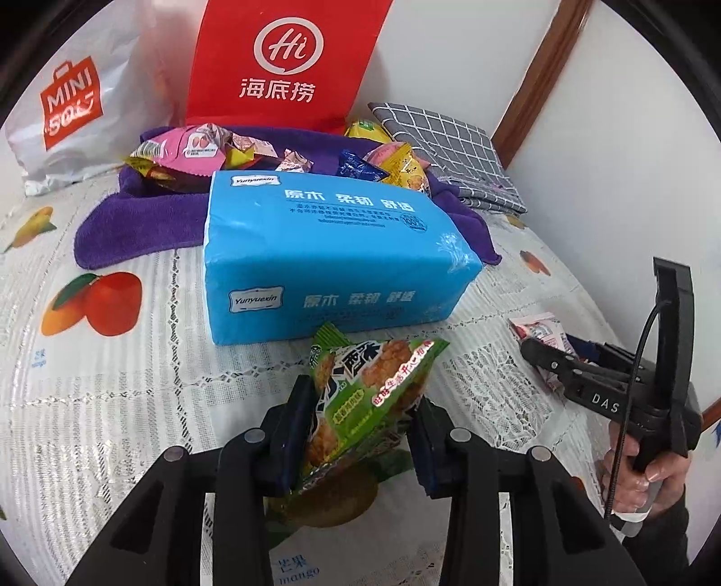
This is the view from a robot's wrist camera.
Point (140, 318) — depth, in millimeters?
121 mm
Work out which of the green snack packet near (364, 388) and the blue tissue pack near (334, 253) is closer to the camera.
the green snack packet
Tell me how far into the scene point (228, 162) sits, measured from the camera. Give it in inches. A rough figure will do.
7 in
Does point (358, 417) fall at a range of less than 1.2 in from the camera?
no
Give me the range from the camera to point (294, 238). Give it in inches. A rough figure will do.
4 in
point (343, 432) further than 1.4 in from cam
yes
